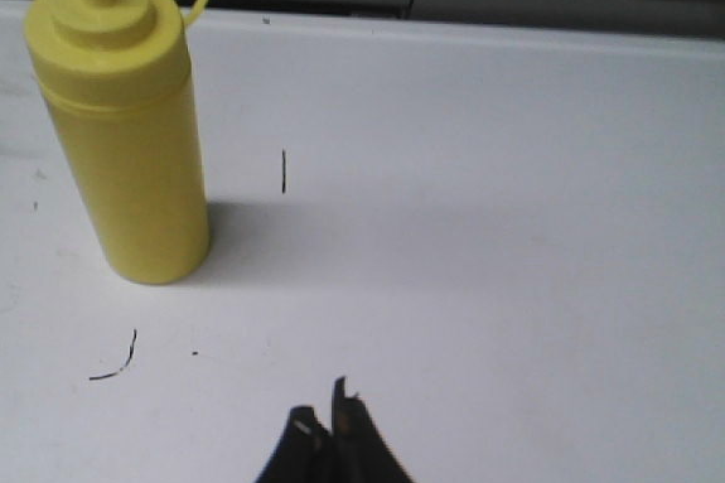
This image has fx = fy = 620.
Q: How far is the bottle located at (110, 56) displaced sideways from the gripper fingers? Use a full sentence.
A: The arm's lateral step to align the jaws with the bottle located at (110, 56) is 8.2cm to the left.
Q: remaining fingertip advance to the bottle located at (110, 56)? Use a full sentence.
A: The fingertips would draw level with the bottle located at (110, 56) after a forward move of 15.1cm.
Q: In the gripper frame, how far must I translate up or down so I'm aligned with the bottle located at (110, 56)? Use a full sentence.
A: In the tool frame, the up-or-down offset from the tool line to the bottle located at (110, 56) is 6.8cm up.
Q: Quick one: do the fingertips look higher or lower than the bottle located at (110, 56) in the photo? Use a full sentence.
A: In the photo, the fingertips appear lower than the bottle located at (110, 56).
